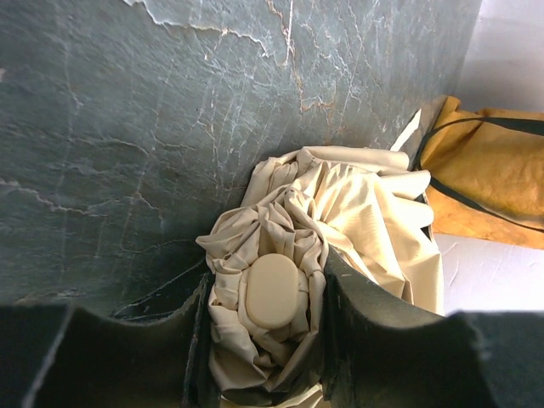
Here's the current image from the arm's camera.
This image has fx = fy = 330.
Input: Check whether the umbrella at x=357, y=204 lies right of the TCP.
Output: yes
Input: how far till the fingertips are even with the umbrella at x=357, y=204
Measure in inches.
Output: 0.5 inches
